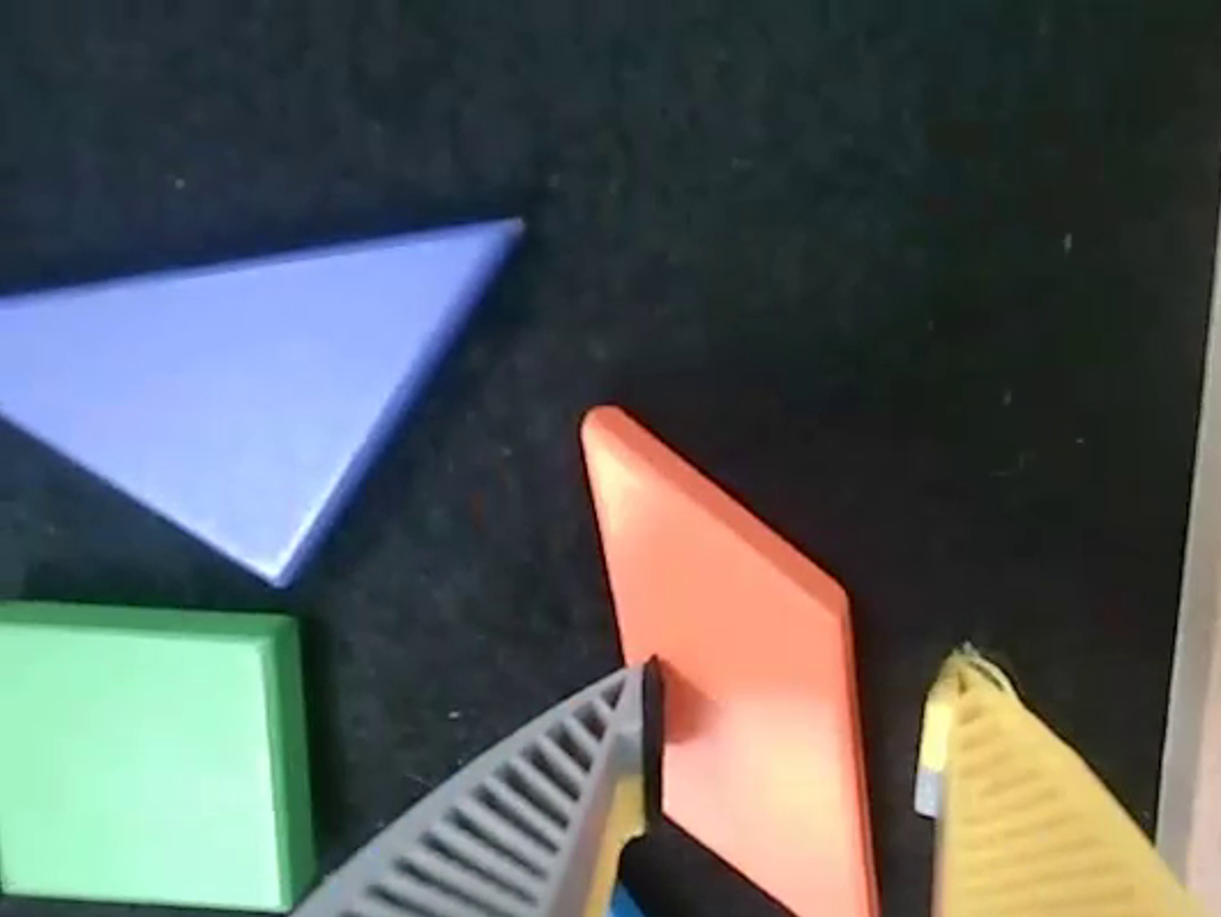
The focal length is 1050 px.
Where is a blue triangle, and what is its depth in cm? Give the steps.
Location: (231, 392)
Edges: (250, 262), (297, 567)
Apparent size = sqrt((297 - 250)**2 + (567 - 262)**2) = 309 px
Real size ~ 3.1 cm
Depth = focal length * real size / apparent size = 1050 * 3.1 / 309 = 10.5 cm
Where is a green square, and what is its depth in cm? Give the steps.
Location: (153, 777)
Edges: (156, 611), (156, 902)
Apparent size = 902 - 611 = 291 px
Real size ~ 3.4 cm
Depth = focal length * real size / apparent size = 1050 * 3.4 / 291 = 12.3 cm
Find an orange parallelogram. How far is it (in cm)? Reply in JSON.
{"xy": [742, 620], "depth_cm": 11.7}
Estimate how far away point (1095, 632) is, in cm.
12.2
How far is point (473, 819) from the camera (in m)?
0.096
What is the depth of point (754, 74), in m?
0.103
